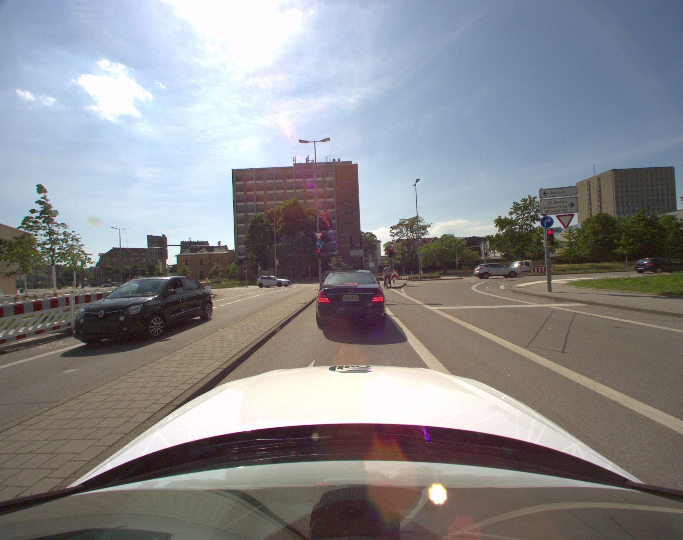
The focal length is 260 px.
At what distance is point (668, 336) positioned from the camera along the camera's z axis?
17.3 feet

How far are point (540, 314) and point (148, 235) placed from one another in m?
31.4

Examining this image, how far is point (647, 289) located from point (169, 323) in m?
18.1

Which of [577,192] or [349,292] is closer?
[349,292]

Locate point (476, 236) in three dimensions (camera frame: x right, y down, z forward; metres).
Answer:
(39.43, -9.63, 77.21)

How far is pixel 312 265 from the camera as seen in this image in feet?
197

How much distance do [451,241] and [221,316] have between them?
163ft

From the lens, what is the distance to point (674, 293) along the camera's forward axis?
966 cm

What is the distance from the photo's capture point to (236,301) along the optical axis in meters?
14.5

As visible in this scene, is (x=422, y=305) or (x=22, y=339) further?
(x=422, y=305)

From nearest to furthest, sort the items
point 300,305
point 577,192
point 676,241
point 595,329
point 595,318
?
point 595,329 → point 595,318 → point 300,305 → point 577,192 → point 676,241

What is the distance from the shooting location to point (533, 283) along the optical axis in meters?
18.2

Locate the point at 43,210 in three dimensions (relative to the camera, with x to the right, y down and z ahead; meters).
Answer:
(-13.56, -2.55, 11.45)

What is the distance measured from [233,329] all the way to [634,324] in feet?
33.0

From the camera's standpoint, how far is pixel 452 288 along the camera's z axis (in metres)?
17.8

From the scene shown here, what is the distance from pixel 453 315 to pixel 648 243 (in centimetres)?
7753

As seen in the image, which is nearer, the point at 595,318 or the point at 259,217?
the point at 595,318

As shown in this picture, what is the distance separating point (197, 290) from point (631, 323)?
40.6 ft

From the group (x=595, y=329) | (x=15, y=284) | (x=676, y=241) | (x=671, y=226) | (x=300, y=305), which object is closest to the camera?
(x=595, y=329)

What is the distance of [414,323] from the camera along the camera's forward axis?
7.11 metres

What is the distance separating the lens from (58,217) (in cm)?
1186

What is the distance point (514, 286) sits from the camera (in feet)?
55.2

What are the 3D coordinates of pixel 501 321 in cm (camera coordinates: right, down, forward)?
(425, 145, 702)
